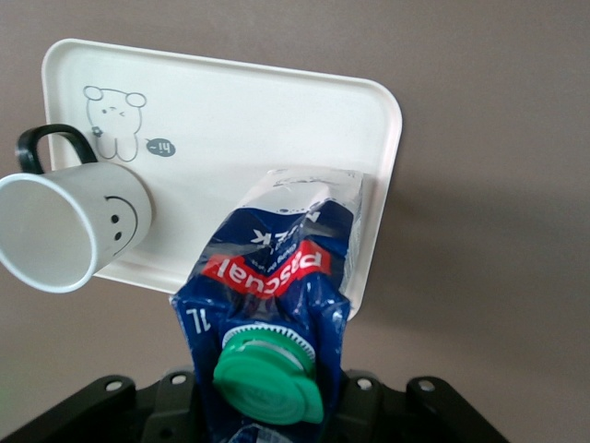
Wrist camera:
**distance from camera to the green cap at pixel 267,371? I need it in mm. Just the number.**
98

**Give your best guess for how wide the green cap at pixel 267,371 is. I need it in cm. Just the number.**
3.1

